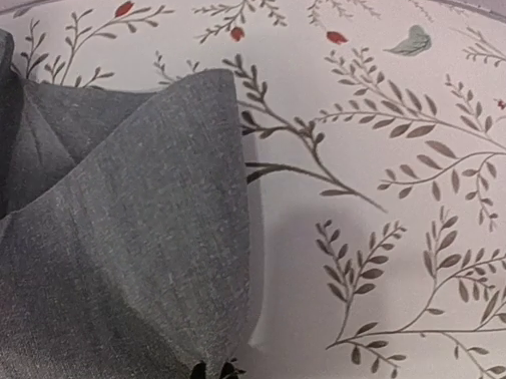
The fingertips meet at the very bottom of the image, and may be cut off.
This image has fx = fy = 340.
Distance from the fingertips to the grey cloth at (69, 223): 76 millimetres.
